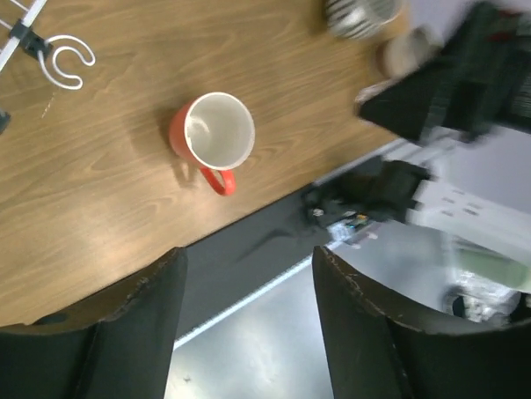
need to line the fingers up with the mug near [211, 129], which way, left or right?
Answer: left
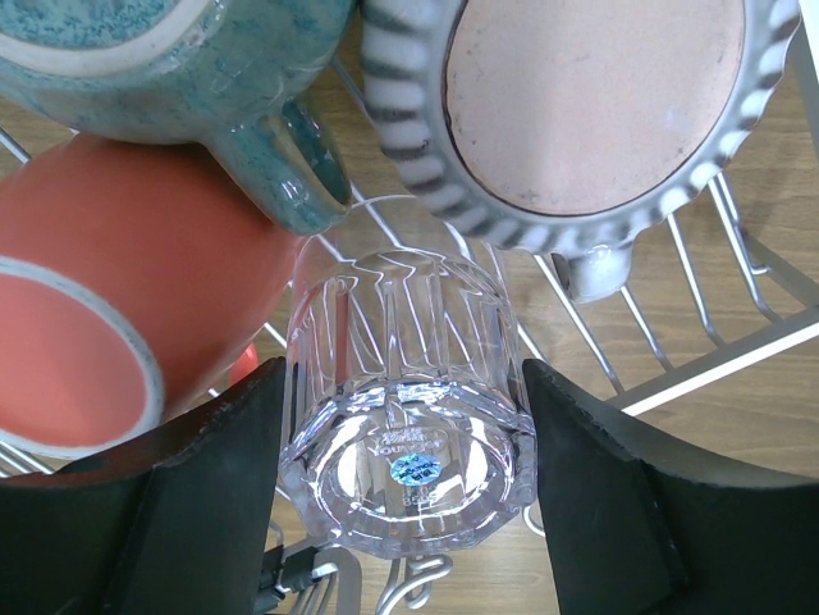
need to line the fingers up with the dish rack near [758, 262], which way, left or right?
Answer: right
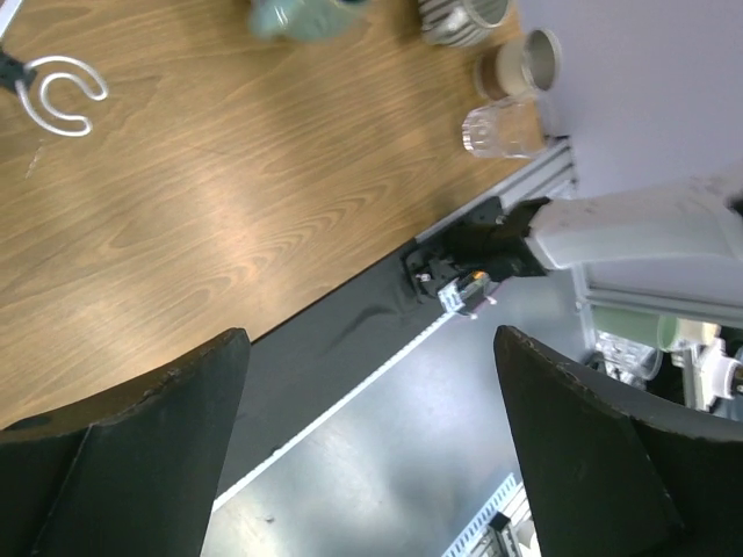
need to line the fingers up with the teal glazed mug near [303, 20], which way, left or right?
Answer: left
